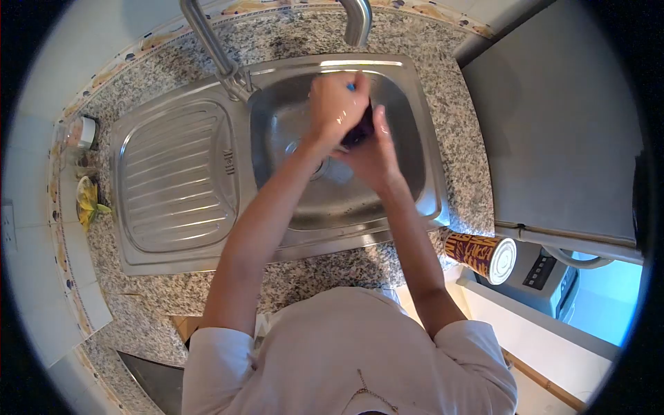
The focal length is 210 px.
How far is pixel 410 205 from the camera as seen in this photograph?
0.307 metres

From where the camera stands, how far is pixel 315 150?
0.866ft

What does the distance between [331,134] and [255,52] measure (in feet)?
1.118

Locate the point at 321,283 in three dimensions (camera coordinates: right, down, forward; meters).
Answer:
(-0.010, 0.163, 0.415)

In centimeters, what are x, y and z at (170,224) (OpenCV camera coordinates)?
(-35.6, 4.7, 38.8)

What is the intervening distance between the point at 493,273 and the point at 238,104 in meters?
0.601

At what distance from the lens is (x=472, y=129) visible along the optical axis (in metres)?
0.447

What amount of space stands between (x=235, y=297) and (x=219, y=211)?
249 mm

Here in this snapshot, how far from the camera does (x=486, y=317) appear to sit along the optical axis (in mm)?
1035

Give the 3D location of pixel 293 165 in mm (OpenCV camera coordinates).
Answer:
(-41, -49, 261)

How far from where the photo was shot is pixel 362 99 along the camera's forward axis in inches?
9.75

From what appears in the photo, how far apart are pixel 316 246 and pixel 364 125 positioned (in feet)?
0.810

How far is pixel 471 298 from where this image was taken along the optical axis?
3.895 ft

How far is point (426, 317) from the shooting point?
278mm

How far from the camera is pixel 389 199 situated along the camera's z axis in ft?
1.033

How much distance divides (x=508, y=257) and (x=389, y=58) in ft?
1.698

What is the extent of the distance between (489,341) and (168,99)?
0.778 meters

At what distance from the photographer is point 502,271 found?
276 mm
